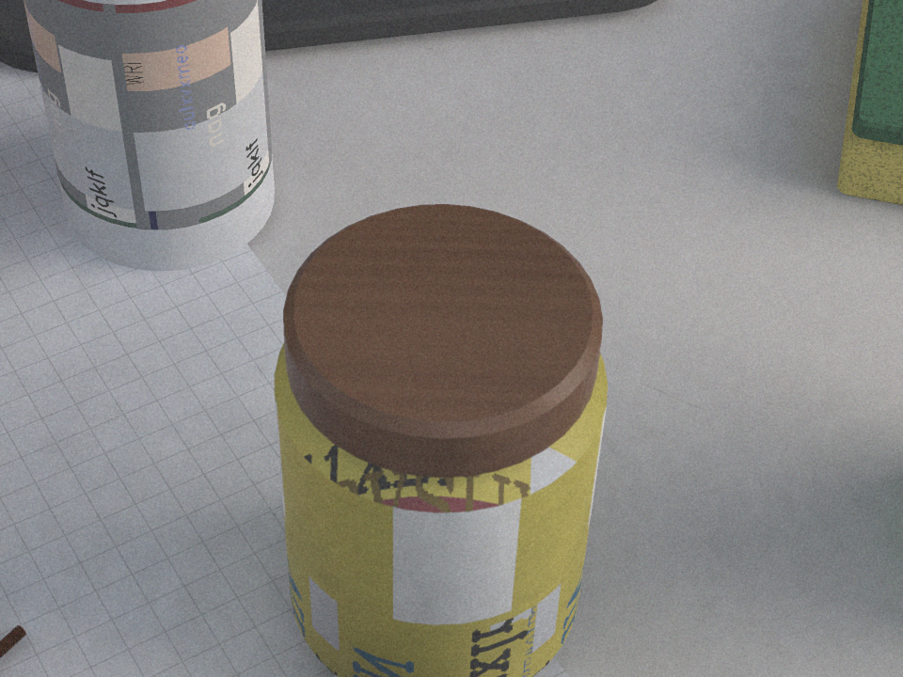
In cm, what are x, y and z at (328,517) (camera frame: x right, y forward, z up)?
(-2.3, 32.0, -3.3)

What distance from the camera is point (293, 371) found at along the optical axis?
309 millimetres

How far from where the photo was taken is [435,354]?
0.304 meters

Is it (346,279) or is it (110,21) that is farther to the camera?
(110,21)

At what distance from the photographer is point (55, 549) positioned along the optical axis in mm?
388

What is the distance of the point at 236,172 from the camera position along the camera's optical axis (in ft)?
1.427

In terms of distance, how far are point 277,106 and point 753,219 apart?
140 millimetres

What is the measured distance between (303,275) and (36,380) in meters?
0.131

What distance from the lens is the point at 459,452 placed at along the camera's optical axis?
0.297 metres

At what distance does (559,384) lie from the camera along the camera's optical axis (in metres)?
0.301

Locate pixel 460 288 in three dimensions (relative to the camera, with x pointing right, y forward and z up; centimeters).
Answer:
(0.2, 31.6, 0.9)

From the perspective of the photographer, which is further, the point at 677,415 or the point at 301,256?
the point at 301,256

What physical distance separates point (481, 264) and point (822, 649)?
0.415ft

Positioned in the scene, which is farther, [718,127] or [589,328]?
[718,127]

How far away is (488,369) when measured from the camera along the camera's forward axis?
30.3cm

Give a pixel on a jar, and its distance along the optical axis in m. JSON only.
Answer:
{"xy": [438, 443], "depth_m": 0.295}

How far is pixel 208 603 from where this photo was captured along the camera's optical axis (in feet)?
1.244

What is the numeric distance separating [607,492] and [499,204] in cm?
10.1
